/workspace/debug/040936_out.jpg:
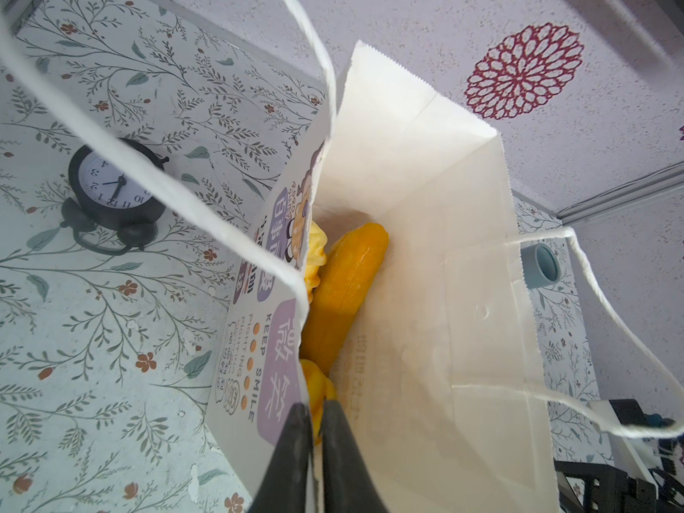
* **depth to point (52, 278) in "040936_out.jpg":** 26.1 centimetres
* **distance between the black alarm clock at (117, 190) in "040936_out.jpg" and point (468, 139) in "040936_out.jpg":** 33.3 centimetres
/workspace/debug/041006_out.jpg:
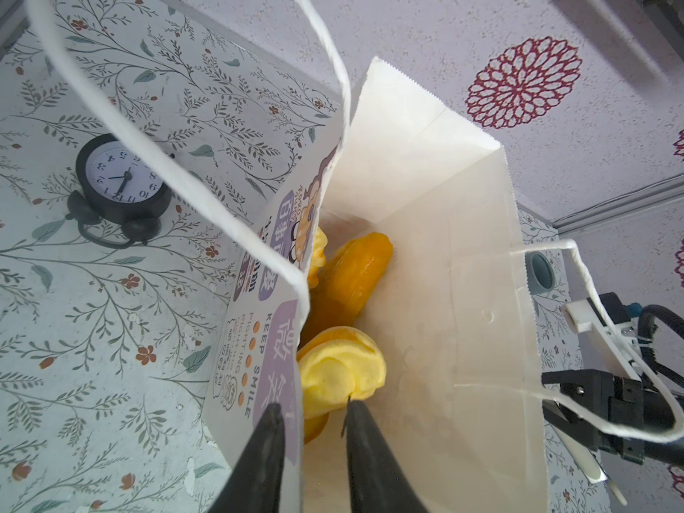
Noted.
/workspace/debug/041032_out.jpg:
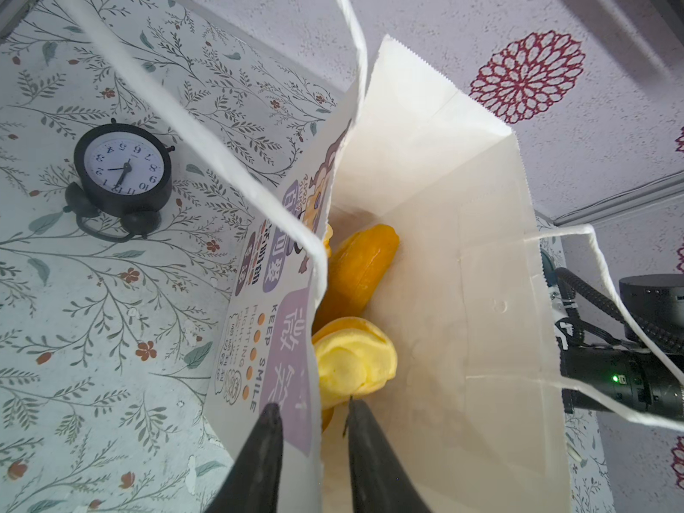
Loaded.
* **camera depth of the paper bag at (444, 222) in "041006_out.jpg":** 22.5 centimetres
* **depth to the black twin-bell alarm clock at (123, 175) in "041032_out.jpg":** 28.4 centimetres
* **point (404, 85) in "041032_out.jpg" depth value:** 16.4 centimetres
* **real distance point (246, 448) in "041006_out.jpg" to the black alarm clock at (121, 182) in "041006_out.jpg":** 32.8 centimetres
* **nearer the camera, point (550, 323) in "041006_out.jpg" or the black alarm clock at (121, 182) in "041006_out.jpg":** the black alarm clock at (121, 182) in "041006_out.jpg"
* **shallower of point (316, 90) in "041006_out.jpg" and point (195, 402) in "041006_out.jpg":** point (195, 402) in "041006_out.jpg"
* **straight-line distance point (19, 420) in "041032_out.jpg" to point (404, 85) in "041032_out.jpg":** 38.1 centimetres
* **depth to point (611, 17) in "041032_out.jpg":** 44.7 centimetres
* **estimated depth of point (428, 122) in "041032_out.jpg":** 18.6 centimetres
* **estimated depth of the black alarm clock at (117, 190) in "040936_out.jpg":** 28.5 centimetres
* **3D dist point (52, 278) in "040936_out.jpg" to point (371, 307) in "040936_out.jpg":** 31.1 centimetres
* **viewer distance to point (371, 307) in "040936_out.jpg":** 26.0 centimetres
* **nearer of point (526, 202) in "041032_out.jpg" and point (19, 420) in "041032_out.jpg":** point (526, 202) in "041032_out.jpg"
